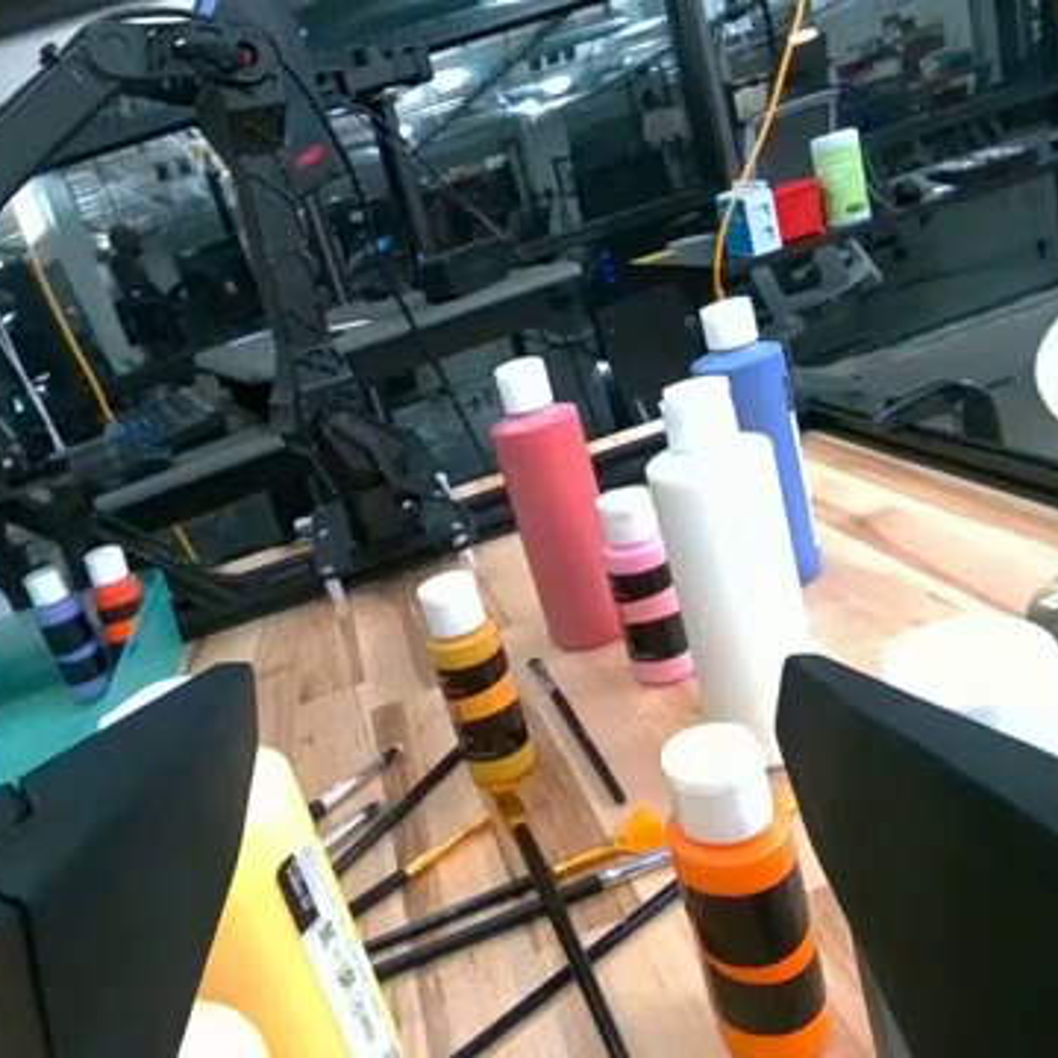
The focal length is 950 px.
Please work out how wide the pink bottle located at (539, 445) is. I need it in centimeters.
4.5 centimeters
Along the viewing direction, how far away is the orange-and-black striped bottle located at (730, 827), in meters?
0.247 meters
